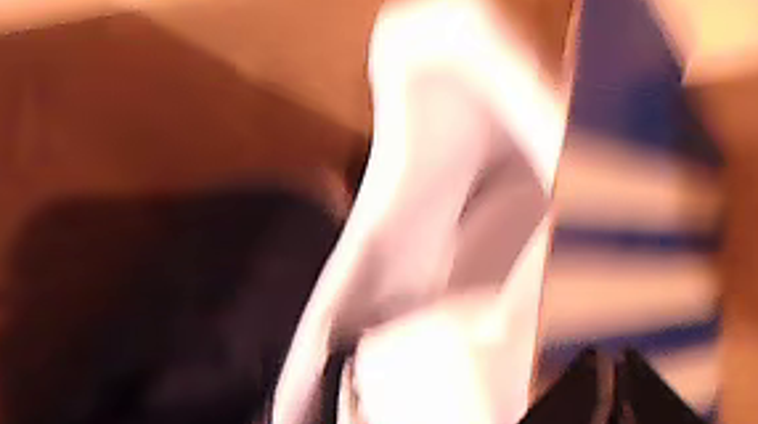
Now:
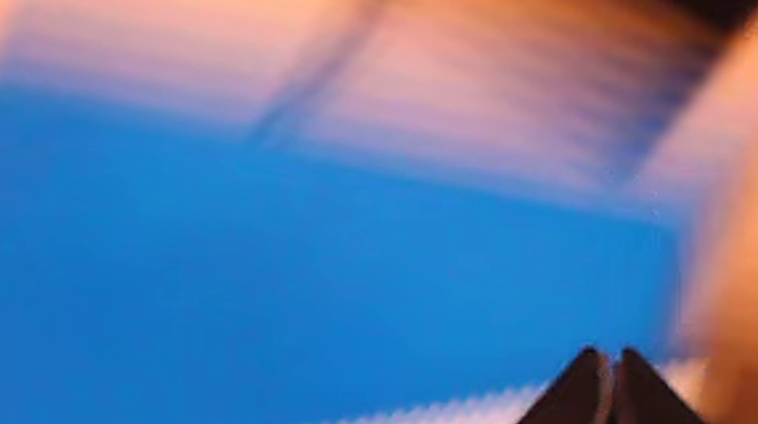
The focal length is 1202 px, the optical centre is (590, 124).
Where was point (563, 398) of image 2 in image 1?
on the gripper
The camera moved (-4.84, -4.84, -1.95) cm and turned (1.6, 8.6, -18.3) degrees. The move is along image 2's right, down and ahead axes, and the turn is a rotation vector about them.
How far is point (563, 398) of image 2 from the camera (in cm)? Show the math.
Match in image 1: it moves with the camera, so can't triangulate
Depth by eye ~ 11.6 cm
